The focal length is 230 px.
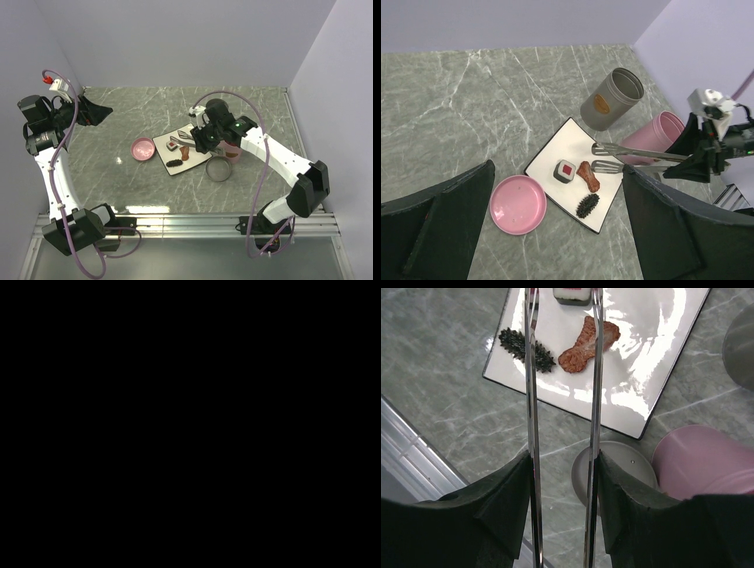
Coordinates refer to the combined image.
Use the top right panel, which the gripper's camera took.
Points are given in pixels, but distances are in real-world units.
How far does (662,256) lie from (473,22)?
24.22 inches

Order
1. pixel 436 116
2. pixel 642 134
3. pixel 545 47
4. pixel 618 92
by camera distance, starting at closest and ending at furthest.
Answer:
1. pixel 436 116
2. pixel 618 92
3. pixel 642 134
4. pixel 545 47

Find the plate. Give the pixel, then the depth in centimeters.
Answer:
[562, 145], 57.3 centimeters

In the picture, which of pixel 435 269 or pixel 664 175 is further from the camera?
pixel 664 175

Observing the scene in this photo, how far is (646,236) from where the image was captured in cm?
10.4

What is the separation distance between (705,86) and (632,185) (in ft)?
2.97

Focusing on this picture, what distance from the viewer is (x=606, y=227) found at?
538 millimetres

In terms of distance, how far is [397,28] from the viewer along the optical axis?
46.4cm

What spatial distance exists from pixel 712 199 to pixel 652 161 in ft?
1.10

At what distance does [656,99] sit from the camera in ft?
2.94

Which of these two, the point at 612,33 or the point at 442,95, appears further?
the point at 612,33

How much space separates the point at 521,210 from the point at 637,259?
12.01 inches

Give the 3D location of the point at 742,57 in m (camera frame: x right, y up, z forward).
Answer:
(0.582, 0.279, 0.749)

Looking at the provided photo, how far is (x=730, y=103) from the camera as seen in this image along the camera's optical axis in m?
0.33

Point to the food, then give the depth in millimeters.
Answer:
(587,175), 561 millimeters

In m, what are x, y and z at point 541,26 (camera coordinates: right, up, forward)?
(-0.075, 0.334, 0.660)

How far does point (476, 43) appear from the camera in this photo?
596 millimetres

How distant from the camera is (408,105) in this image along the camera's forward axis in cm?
46.0

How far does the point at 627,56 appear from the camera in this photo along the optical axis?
3.098 ft
